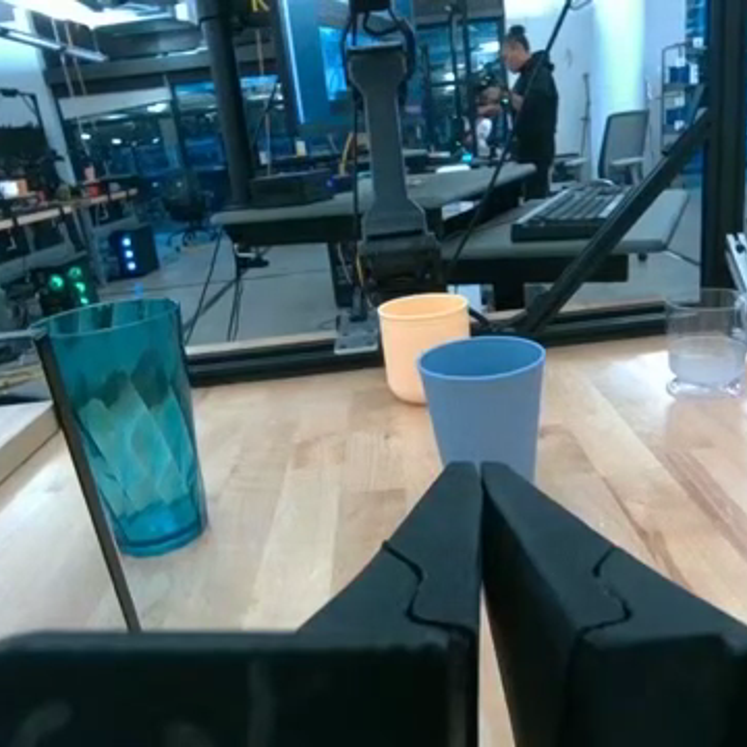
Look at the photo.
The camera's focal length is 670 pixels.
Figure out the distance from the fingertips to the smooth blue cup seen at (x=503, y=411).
About 29.8 cm.
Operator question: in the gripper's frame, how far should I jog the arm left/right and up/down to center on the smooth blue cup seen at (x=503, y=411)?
4.0 cm to the right / 10.1 cm down.
